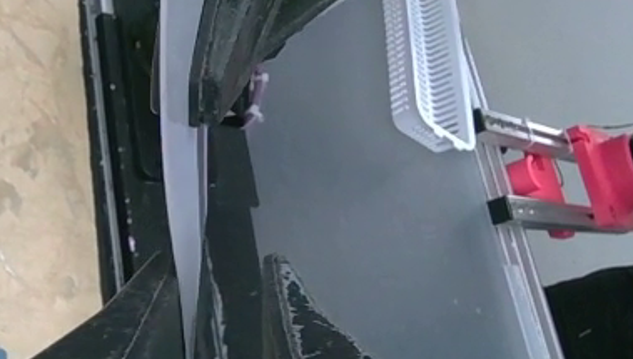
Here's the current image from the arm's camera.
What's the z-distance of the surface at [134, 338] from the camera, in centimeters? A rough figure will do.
9
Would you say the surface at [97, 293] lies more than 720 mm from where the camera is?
No
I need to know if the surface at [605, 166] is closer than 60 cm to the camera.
No
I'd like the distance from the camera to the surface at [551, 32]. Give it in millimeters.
2500
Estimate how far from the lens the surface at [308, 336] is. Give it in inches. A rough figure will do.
4
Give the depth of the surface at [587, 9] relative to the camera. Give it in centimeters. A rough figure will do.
245
